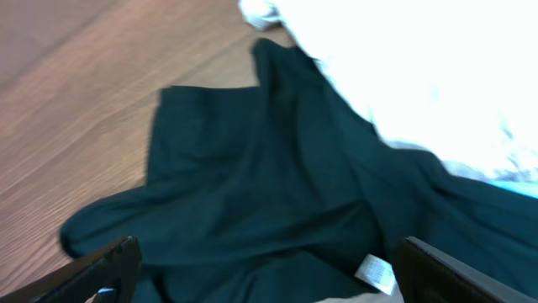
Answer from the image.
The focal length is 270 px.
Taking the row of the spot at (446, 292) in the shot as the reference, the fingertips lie above it.
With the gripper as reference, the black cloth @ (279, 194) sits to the right.
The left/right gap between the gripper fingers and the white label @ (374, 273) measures 10.2cm right.
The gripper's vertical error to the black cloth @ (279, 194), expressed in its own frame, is 9.4cm down.
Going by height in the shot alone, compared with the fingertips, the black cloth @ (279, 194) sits higher.
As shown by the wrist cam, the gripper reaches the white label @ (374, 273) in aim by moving down.
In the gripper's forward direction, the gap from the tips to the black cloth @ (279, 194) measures 17.5cm.
